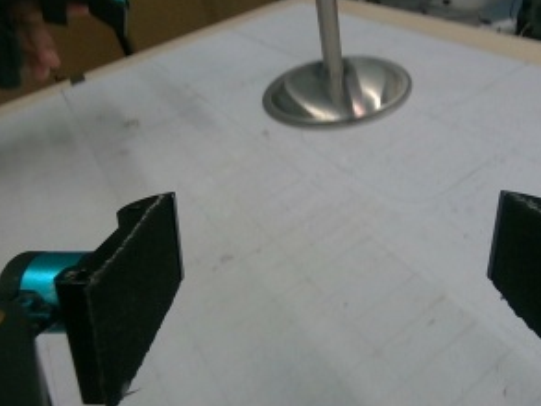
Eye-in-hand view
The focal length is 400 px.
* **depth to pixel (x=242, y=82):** 17.7 in
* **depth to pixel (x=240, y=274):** 9.5 in
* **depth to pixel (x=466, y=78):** 14.3 in
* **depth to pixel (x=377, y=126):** 13.1 in
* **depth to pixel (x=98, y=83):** 20.6 in
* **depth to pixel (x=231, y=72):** 18.7 in
